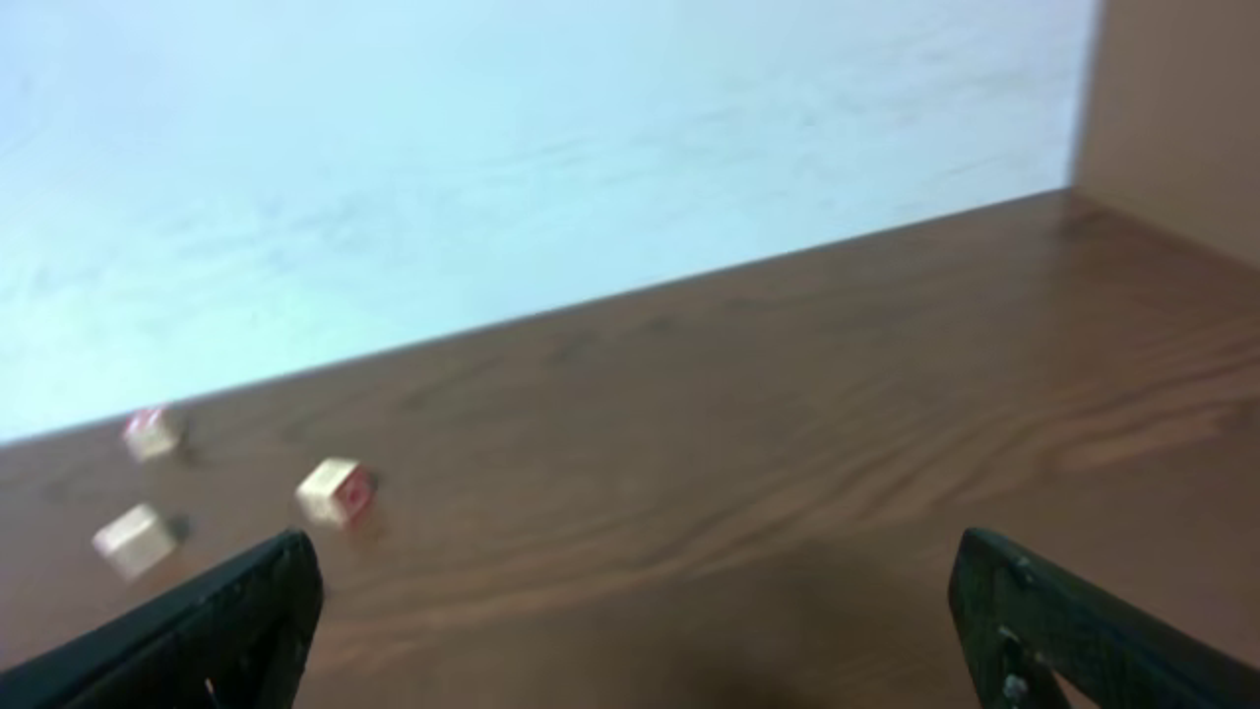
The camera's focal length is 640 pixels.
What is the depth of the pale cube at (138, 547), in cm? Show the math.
Physical size: about 3.9 cm
Edges: (119, 518), (150, 565)
Size in the image = sqrt((150 - 119)^2 + (565 - 518)^2) = 56 px
Depth = focal length * physical size / size in the image = 640 * 3.9 / 56 = 44.6 cm
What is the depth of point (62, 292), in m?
0.56
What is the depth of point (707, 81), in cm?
55.9
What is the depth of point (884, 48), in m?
0.57
